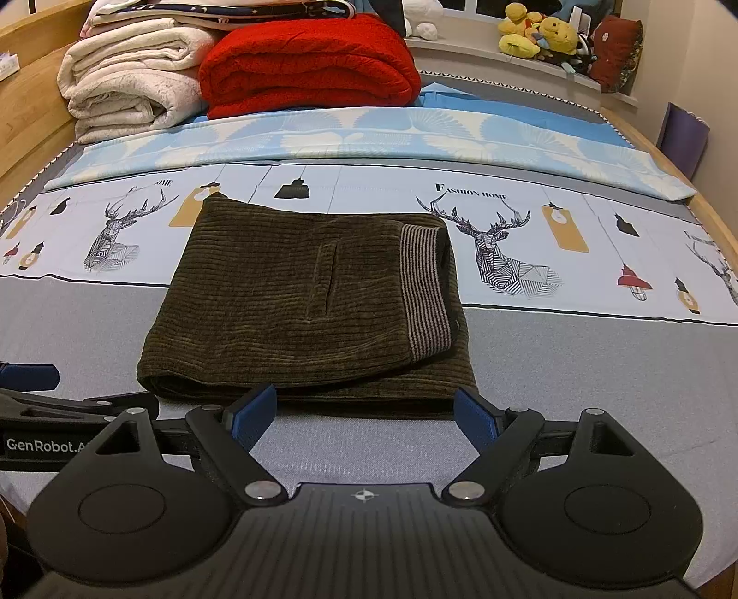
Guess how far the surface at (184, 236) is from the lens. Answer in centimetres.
roughly 47.5 centimetres
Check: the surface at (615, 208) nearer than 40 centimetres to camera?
no
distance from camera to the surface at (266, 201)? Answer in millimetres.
roughly 528 millimetres
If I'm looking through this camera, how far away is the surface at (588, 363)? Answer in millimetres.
roughly 336 millimetres
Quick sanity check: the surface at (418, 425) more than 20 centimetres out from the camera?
yes
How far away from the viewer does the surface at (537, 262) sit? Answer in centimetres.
roughly 44.2 centimetres
